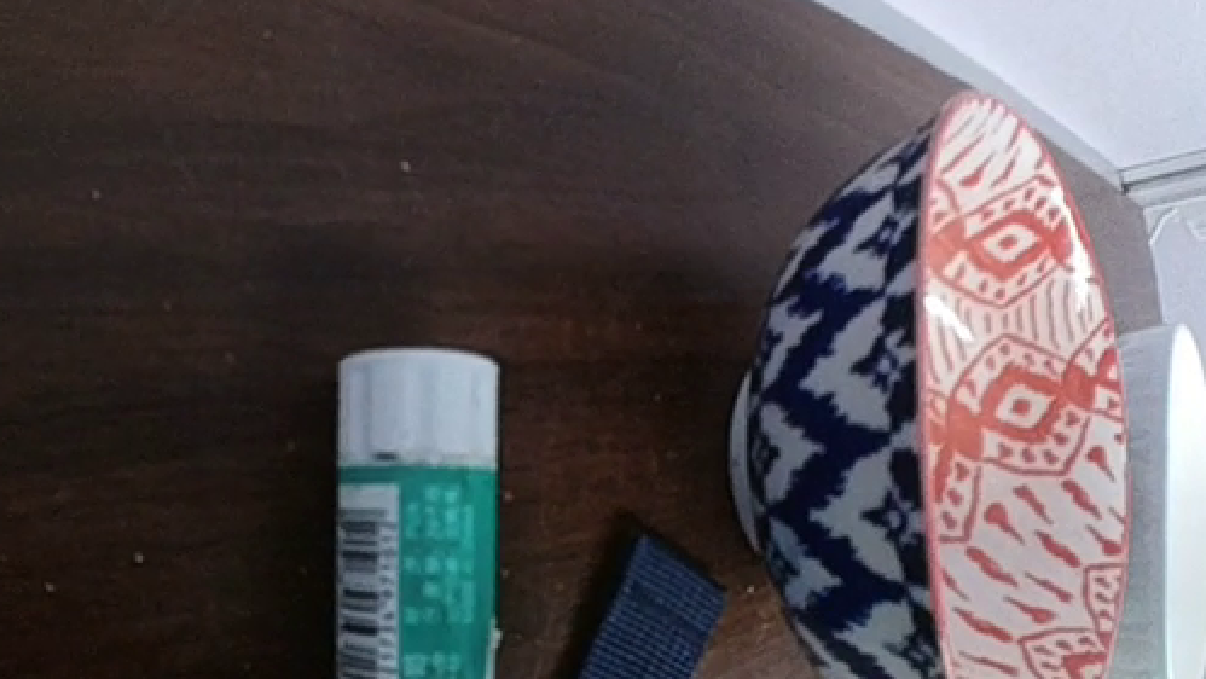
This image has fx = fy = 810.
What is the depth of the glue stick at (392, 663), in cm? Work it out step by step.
True span ≈ 1.7 cm
Edge pixels: (337, 663), (491, 663)
Apparent span = 491 − 337 = 154 px
Depth = focal length × true span / apparent span = 810 × 1.7 / 154 = 8.9 cm
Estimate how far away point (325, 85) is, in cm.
10.7
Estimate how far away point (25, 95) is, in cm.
8.4
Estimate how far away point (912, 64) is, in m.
0.219
